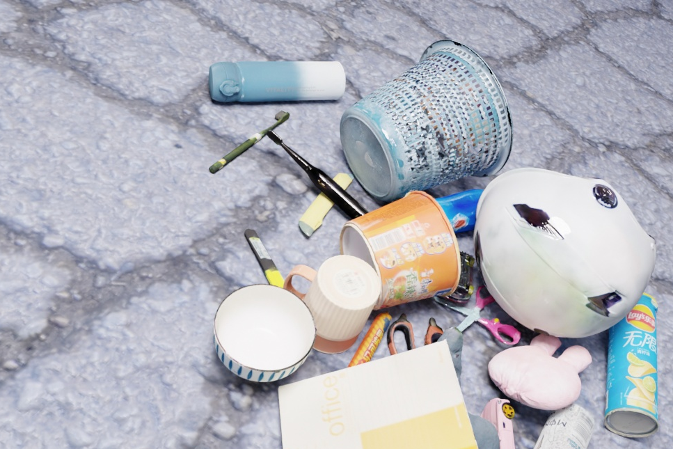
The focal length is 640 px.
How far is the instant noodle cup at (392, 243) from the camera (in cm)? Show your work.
Opposite edges: (341, 254), (441, 208)
Physical size ≈ 14.6 cm
Size in pixels = sqrt((441 - 341)^2 + (254 - 208)^2) = 110 px
Depth = focal length * physical size / size in pixels = 640 * 14.6 / 110 = 84.9 cm
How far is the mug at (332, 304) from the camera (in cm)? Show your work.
Opposite edges: (333, 256), (333, 354)
Physical size ≈ 12.1 cm
Size in pixels = 354 - 256 = 98 px
Depth = focal length * physical size / size in pixels = 640 * 12.1 / 98 = 79.0 cm
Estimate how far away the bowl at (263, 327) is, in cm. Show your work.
Opposite edges: (213, 333), (315, 333)
Physical size ≈ 11.9 cm
Size in pixels = 315 - 213 = 102 px
Depth = focal length * physical size / size in pixels = 640 * 11.9 / 102 = 74.7 cm
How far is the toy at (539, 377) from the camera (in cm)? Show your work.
Opposite edges: (489, 362), (580, 393)
Physical size ≈ 12.9 cm
Size in pixels = sqrt((580 - 489)^2 + (393 - 362)^2) = 96 px
Depth = focal length * physical size / size in pixels = 640 * 12.9 / 96 = 86.0 cm
